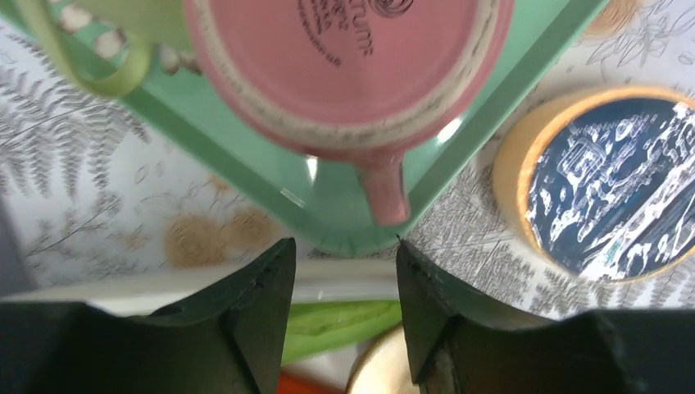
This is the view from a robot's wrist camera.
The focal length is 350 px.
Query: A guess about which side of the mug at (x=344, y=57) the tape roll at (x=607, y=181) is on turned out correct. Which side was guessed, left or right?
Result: right
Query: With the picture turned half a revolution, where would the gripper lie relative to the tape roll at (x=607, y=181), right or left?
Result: right
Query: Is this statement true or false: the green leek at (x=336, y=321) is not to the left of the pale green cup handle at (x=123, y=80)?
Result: true
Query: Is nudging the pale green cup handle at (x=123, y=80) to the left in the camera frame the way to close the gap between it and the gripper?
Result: no
